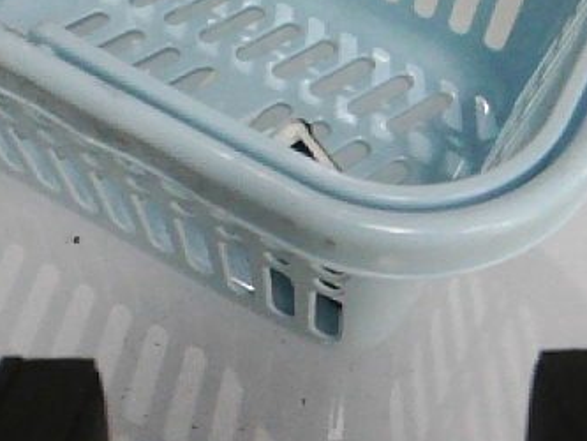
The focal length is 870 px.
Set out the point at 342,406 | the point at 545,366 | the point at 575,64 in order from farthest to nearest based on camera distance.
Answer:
1. the point at 342,406
2. the point at 575,64
3. the point at 545,366

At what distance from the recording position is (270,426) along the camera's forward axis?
36.3 cm

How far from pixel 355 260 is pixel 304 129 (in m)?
0.132

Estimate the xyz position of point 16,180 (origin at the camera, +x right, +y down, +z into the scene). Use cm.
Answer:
(-13.0, -1.9, 41.0)

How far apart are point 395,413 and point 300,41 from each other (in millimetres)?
195

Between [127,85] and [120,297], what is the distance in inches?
7.38

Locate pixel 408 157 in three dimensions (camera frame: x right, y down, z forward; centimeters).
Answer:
(5.5, -3.0, 41.6)

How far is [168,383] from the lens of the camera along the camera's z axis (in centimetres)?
37.0

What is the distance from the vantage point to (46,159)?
1.141ft

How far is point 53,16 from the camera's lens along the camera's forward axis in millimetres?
447

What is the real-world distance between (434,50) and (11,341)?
0.245 metres

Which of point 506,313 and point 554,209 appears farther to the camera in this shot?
point 506,313

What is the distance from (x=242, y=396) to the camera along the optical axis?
369mm

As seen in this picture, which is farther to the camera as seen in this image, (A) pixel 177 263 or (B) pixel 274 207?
(A) pixel 177 263

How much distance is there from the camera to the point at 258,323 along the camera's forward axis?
383 millimetres

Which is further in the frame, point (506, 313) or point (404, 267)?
point (506, 313)

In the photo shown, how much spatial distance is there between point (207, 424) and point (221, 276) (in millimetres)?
61

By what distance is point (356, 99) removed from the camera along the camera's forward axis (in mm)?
431

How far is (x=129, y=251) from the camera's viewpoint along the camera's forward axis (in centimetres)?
39.6

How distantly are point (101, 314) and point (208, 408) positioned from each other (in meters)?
0.063

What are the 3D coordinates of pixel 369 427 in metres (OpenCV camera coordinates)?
(0.031, 0.086, 0.365)

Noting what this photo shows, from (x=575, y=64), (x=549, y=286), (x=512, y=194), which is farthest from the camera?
(x=549, y=286)

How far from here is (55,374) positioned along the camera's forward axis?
0.349 ft
